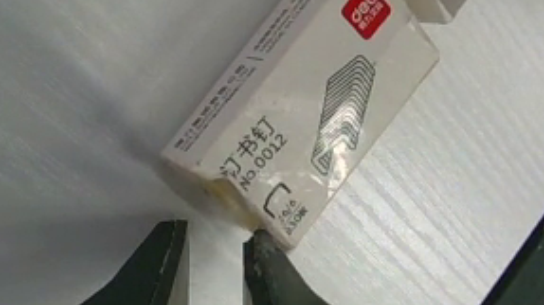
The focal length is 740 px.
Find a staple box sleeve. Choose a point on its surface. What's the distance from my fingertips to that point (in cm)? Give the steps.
Where the fingertips would meet: pixel (211, 248), depth ≈ 14.9 cm
Staple box sleeve: pixel (302, 105), depth ≈ 13.9 cm
Forward = object depth - fingertip depth = 13.9 - 14.9 = -1.0 cm
Right of the fingertips ≈ 1.7 cm
Down from the fingertips ≈ -2.8 cm
Total distance = √(forward² + right² + down²) = √((-1.0)² + 1.7² + (-2.8)²) = 3.4 cm
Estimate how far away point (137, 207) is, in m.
0.15
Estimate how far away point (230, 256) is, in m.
0.16
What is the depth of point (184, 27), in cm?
14.3
